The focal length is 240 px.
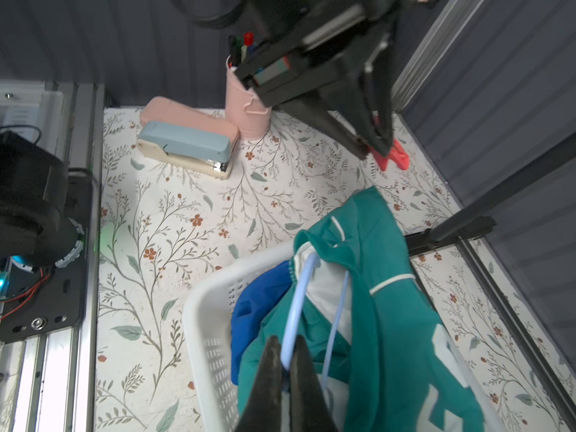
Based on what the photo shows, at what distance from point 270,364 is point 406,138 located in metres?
0.691

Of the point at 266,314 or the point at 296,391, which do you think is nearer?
the point at 296,391

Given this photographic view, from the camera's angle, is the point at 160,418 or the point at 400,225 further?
the point at 400,225

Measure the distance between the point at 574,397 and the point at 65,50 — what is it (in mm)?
1006

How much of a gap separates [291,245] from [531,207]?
525 mm

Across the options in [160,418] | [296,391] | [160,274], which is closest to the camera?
[296,391]

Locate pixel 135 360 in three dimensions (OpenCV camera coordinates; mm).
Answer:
(-174, 154, 280)

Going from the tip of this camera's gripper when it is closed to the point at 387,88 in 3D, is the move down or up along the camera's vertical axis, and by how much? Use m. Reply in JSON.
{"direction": "up", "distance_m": 0.128}

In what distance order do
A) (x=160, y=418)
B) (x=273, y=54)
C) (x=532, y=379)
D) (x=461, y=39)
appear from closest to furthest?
(x=273, y=54) → (x=160, y=418) → (x=532, y=379) → (x=461, y=39)

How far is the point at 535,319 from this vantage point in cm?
48.4

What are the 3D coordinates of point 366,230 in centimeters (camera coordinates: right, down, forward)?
(9.1, 1.6, 27.9)

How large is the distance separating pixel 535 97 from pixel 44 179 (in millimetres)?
750

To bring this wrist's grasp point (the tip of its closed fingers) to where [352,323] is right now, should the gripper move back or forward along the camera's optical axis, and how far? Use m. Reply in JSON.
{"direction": "forward", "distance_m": 0.137}

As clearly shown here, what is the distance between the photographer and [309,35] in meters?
0.110

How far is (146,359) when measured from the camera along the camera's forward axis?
0.929 ft

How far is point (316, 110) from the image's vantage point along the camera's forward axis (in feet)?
0.477

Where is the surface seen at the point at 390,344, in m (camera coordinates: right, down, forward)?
(0.093, 0.109, 0.222)

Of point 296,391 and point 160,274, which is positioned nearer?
point 296,391

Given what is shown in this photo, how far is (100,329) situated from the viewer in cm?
28.5

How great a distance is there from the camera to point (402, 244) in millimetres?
276

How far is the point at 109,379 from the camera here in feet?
0.877

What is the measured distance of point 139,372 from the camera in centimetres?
27.6

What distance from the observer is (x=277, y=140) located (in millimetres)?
508

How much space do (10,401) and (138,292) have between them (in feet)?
0.434

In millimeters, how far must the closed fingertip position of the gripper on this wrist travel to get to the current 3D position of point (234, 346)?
167

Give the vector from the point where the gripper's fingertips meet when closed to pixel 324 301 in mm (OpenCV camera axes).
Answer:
(36, 31, 148)

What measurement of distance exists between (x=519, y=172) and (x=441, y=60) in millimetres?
433
